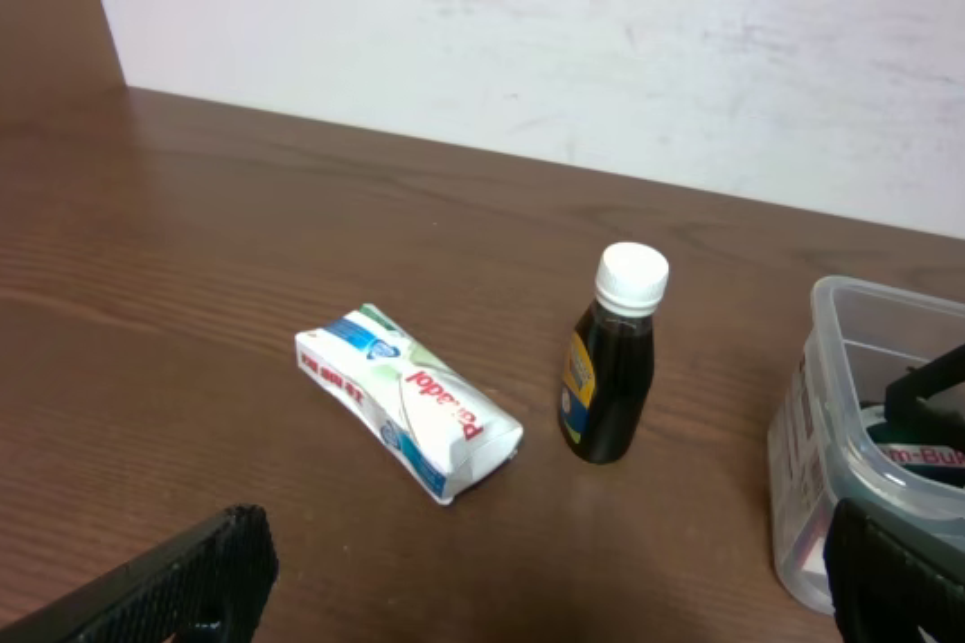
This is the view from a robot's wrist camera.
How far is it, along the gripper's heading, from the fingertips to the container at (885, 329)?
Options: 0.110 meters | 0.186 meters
0.186 meters
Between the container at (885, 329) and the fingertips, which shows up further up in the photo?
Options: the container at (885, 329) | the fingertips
the container at (885, 329)
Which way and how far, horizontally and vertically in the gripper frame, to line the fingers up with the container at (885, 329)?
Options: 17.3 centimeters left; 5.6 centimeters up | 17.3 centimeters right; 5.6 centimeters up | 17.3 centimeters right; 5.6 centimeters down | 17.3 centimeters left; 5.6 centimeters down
17.3 centimeters right; 5.6 centimeters down
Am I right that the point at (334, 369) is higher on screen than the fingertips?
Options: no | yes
yes
